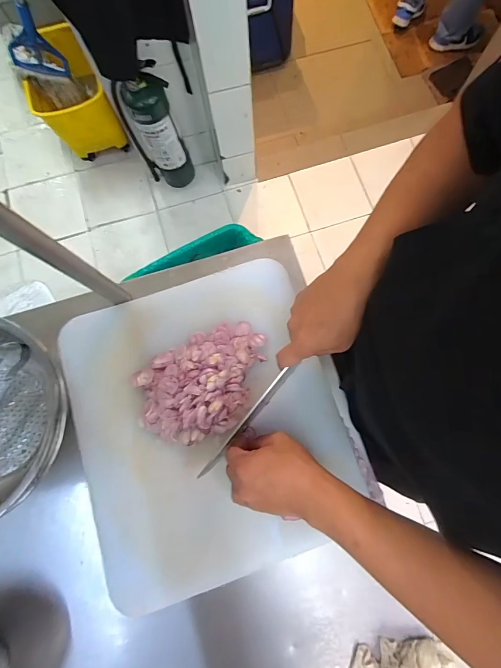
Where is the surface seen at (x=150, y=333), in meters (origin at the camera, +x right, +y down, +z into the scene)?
(-0.144, -0.003, 0.521)

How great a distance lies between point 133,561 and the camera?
44.0 centimetres

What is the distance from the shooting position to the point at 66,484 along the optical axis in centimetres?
52.1

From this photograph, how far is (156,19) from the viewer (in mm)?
921

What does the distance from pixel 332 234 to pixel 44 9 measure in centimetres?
129.6

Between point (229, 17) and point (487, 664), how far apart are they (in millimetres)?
1239

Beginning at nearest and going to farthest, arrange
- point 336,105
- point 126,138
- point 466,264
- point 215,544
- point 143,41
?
point 466,264 < point 215,544 < point 143,41 < point 126,138 < point 336,105

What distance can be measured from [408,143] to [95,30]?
122.1cm

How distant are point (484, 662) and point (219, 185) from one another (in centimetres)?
151.6

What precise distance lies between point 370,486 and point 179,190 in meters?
1.347

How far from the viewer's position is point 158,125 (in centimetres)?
109.3

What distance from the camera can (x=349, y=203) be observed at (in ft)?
4.776

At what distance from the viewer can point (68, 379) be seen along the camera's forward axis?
508 mm

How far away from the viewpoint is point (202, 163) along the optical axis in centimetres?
147.8

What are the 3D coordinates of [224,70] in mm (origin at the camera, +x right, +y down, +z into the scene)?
(-72, -769, 972)

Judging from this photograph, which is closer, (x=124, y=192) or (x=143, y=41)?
(x=143, y=41)

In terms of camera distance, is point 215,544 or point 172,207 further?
point 172,207

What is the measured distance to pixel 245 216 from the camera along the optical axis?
1.485 m

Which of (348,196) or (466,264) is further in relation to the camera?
(348,196)

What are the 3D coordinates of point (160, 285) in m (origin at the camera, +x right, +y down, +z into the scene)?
(-0.138, -0.078, 0.548)

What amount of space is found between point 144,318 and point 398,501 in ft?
1.580

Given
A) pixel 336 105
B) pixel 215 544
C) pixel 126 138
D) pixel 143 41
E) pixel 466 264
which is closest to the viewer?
pixel 466 264

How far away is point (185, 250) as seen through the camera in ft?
3.283
